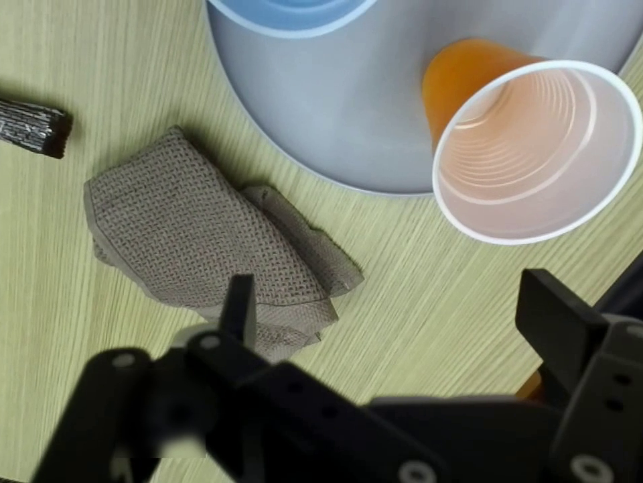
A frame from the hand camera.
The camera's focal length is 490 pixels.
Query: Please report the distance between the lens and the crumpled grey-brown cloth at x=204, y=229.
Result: Its depth is about 0.350 m.
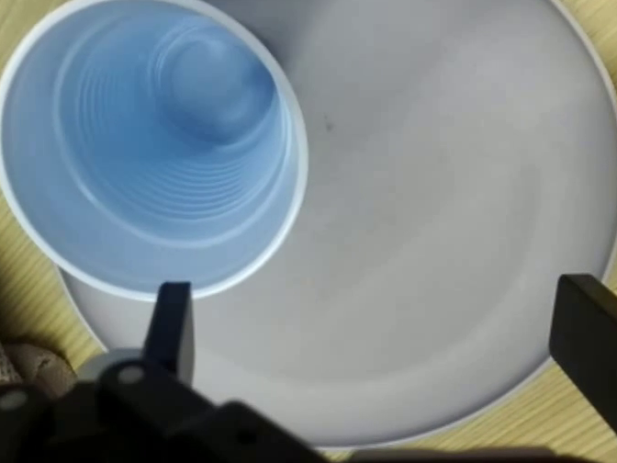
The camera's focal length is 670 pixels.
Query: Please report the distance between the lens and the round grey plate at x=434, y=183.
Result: Its depth is about 0.316 m.
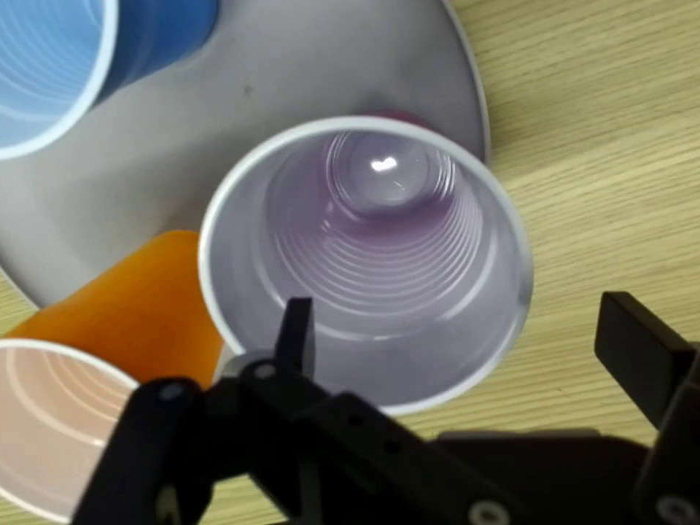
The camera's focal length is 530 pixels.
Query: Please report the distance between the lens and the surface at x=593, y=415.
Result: Its depth is about 0.310 m.
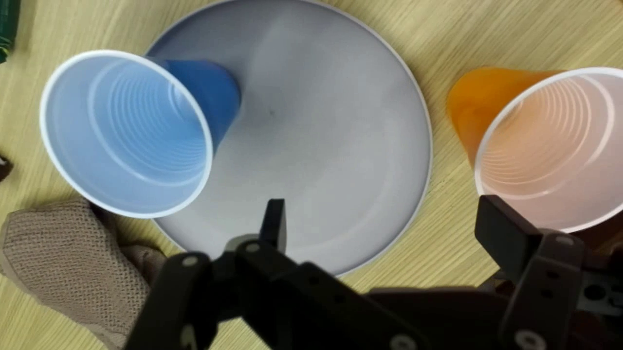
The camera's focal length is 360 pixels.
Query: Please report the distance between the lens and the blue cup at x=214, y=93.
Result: Its depth is about 0.222 m.
